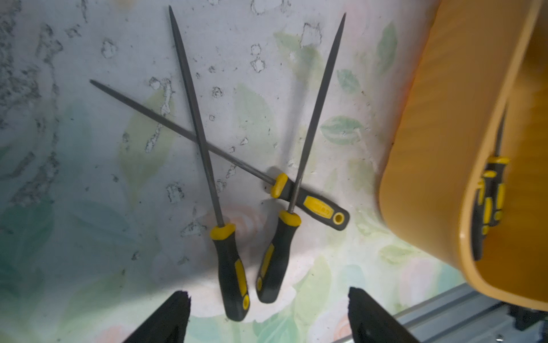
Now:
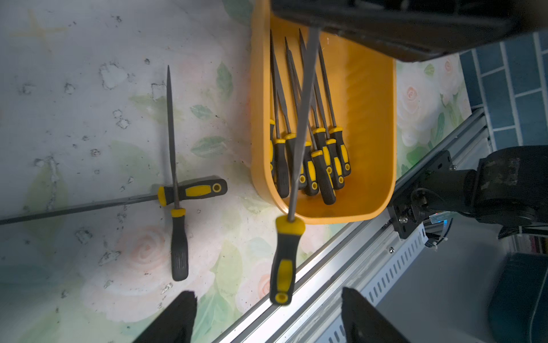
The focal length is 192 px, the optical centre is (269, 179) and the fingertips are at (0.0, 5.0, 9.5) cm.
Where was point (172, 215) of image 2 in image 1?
[280, 217]
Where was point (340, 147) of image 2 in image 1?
[497, 185]
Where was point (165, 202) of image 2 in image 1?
[278, 194]
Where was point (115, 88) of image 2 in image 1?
[263, 14]
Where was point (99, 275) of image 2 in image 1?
[177, 247]
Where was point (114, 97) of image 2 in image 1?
[258, 26]
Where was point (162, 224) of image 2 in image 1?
[261, 212]
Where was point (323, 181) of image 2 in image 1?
[476, 224]
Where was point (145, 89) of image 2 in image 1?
[296, 28]
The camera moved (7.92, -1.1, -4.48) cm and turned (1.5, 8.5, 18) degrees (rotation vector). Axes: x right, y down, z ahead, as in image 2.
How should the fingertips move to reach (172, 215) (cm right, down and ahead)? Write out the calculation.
Same point in image 1: (280, 217)
Lens distortion: small
With the camera's turn undone = (280, 217) rotated by (-1.5, -8.5, -18) degrees = (264, 221)
Disparity in x = 264 - 172 = 92 px
Pixels from centre = 264 - 269 = -5 px
Depth = (focal length × move right - pixels from centre × move ahead) / disparity = (192 × 7.92 - (-5) × (-4.48)) / 92 = (1520.64 - 22.4) / 92 = 1498.24 / 92 = 16.3 cm
Right of the camera ≈ -8.2 cm
Down from the camera ≈ 2.8 cm
Offset = (right, down, depth) - fingertips = (-8.2, 2.8, 16.3) - (0.0, 5.0, 9.5) = (-8.2, -2.2, 6.8) cm
Would closing now pinch that exact spot? no
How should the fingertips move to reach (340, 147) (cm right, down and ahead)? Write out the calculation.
Same point in image 1: (497, 185)
Lens distortion: small
With the camera's turn undone = (497, 185) rotated by (-1.5, -8.5, -18) degrees = (431, 132)
Disparity in x = 431 - 340 = 91 px
Pixels from centre = 431 - 269 = 162 px
Depth = (focal length × move right - pixels from centre × move ahead) / disparity = (192 × 7.92 - 162 × (-4.48)) / 91 = (1520.64 - (-725.76)) / 91 = 2246.4 / 91 = 24.7 cm
Right of the camera ≈ 9.1 cm
Down from the camera ≈ -3.9 cm
Offset = (right, down, depth) - fingertips = (9.1, -3.9, 24.7) - (0.0, 5.0, 9.5) = (9.1, -8.9, 15.2) cm
Would closing now pinch that exact spot? no
